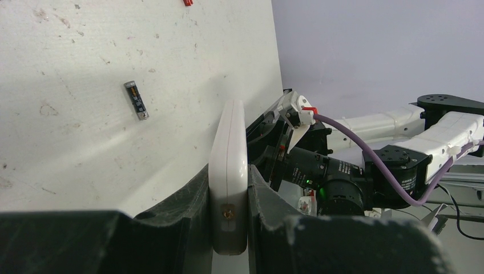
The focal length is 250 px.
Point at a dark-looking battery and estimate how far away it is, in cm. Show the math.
Position in the image: (130, 85)
Edge pixels: (128, 81), (145, 119)
Size in pixels = √((145 - 128)² + (119 - 81)²) = 42 px
Real size ≈ 4.3 cm
Distance = focal length × real size / size in pixels = 250 × 4.3 / 42 = 25.6 cm
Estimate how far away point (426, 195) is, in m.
0.338
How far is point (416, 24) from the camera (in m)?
0.614
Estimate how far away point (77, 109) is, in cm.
21.3
